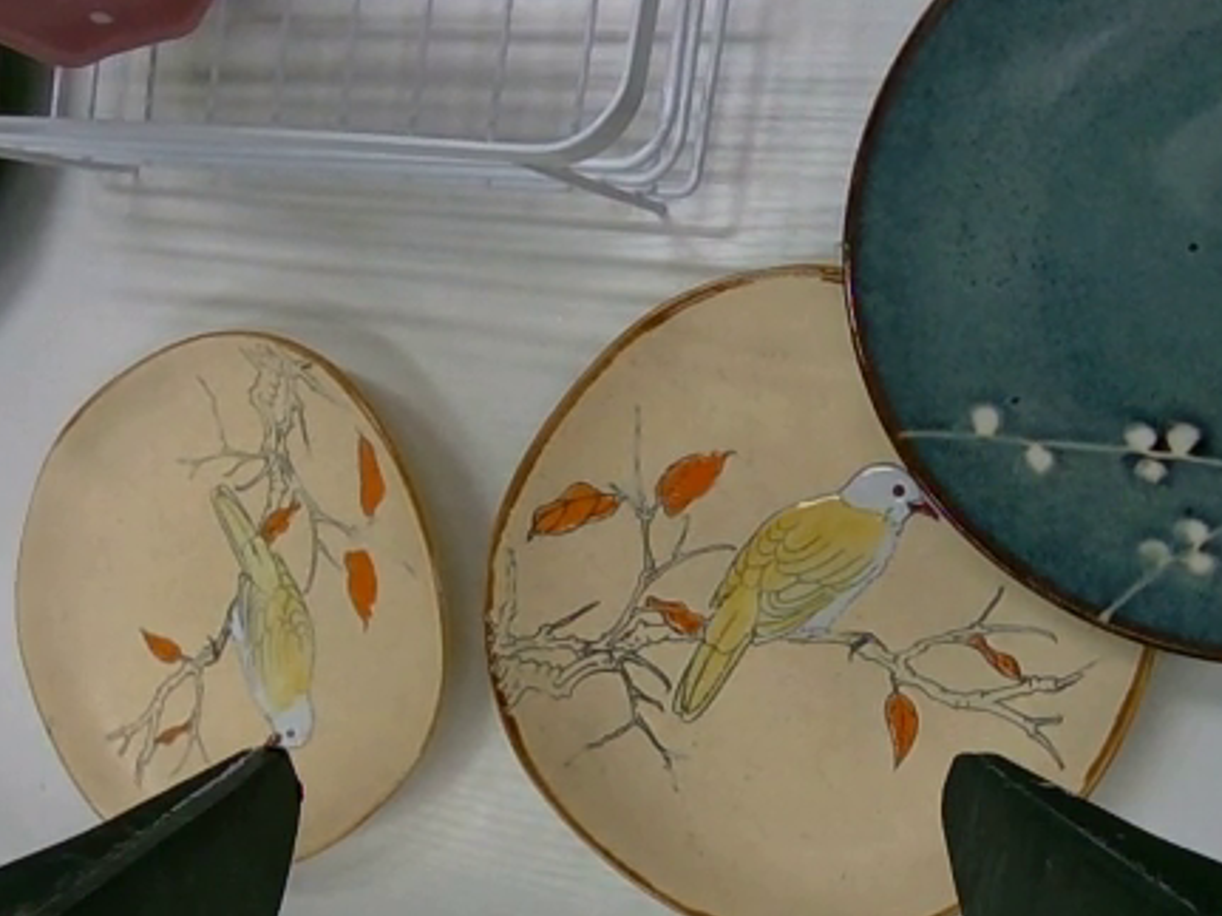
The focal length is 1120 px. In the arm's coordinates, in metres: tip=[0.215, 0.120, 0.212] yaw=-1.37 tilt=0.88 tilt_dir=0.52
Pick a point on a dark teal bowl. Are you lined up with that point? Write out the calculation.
Dark teal bowl: at (1186, 231)
Going straight down, the gripper lands at: (867, 661)
Gap right in the image: about 0.086 m
Gap up in the image: about 0.114 m
Image right, in the arm's axes = (cos(yaw), sin(yaw)) = (cos(-1.37), sin(-1.37)) = (0.199, -0.980)
Image up, in the arm's axes = (-sin(yaw), cos(yaw)) = (0.980, 0.199)
Move = gap right * image right + gap up * image up = 0.086 * (0.199, -0.980) + 0.114 * (0.980, 0.199) = (0.129, -0.062) m
Goal = tip + move = (0.215, 0.120) + (0.129, -0.062) = (0.344, 0.058) m
Length of the move = sqrt(0.129^2 + (-0.062)^2) = 0.143 m
Lined up (within 0.02 m)? 0.143 >= 0.02, so no
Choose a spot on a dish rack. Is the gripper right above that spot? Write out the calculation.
Dish rack: at (489, 60)
Going straight down, the gripper lands at: (867, 661)
Gap right in the image: about -0.130 m
Gap up in the image: about 0.207 m
Image right, in the arm's axes = (cos(yaw), sin(yaw)) = (cos(-1.37), sin(-1.37)) = (0.199, -0.980)
Image up, in the arm's axes = (-sin(yaw), cos(yaw)) = (0.980, 0.199)
Move = gap right * image right + gap up * image up = -0.130 * (0.199, -0.980) + 0.207 * (0.980, 0.199) = (0.177, 0.169) m
Goal = tip + move = (0.215, 0.120) + (0.177, 0.169) = (0.392, 0.289) m
Length of the move = sqrt(0.177^2 + 0.169^2) = 0.245 m
Lined up (within 0.02 m)? 0.245 >= 0.02, so no
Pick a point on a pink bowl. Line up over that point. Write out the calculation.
Pink bowl: at (72, 4)
Going straight down, the gripper lands at: (867, 661)
Gap right in the image: about -0.246 m
Gap up in the image: about 0.216 m
Image right, in the arm's axes = (cos(yaw), sin(yaw)) = (cos(-1.37), sin(-1.37)) = (0.199, -0.980)
Image up, in the arm's axes = (-sin(yaw), cos(yaw)) = (0.980, 0.199)
Move = gap right * image right + gap up * image up = -0.246 * (0.199, -0.980) + 0.216 * (0.980, 0.199) = (0.163, 0.284) m
Goal = tip + move = (0.215, 0.120) + (0.163, 0.284) = (0.378, 0.404) m
Length of the move = sqrt(0.163^2 + 0.284^2) = 0.327 m
Already lined up (within 0.02 m)? 0.327 >= 0.02, so no
